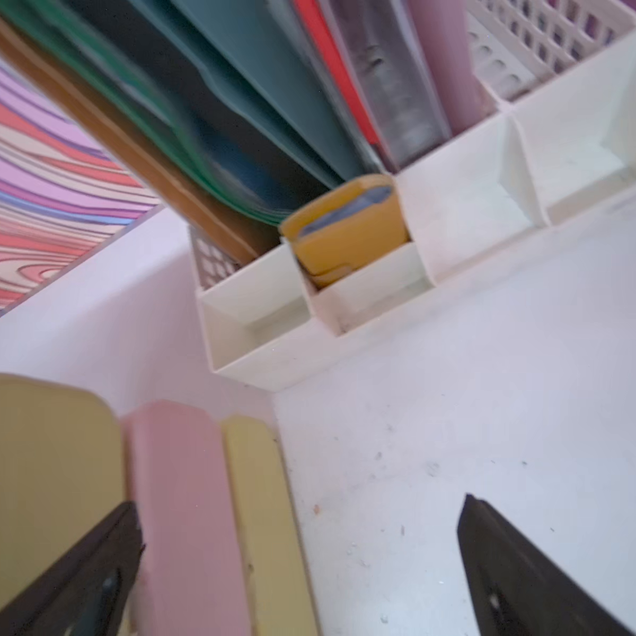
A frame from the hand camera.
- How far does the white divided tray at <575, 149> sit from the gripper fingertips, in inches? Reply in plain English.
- My estimate: 12.6 in.
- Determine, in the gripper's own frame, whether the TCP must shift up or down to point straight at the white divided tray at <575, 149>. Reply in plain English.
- It's up in the gripper's frame.
